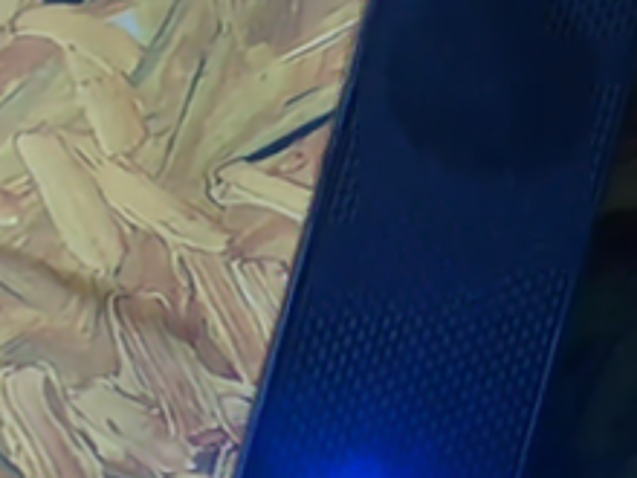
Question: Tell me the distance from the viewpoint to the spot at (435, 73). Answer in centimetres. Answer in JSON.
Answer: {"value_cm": 26.5}

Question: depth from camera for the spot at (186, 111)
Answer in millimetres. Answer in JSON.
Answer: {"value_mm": 323}

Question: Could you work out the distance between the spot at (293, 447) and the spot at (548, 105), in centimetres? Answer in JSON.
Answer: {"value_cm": 8.7}

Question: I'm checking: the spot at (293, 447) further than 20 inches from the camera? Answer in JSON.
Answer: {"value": false}

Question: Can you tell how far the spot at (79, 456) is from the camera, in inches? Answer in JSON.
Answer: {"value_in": 12.7}

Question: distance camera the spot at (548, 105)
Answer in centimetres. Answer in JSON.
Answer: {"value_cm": 26.4}

